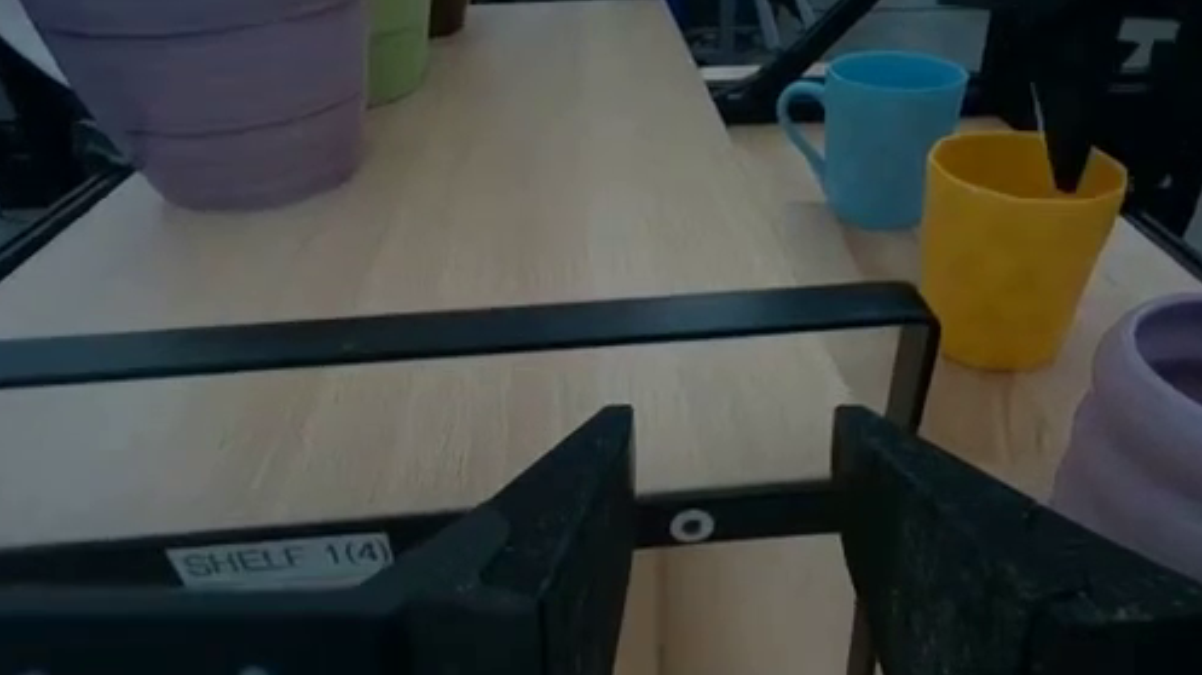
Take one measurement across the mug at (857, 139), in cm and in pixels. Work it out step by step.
Physical size ≈ 11.2 cm
Opposite edges: (834, 210), (887, 52)
Size in pixels = √((887 − 834)² + (210 − 52)²) = 167 px
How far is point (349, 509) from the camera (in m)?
0.127
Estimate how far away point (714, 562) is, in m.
0.293
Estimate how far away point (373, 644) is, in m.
0.034
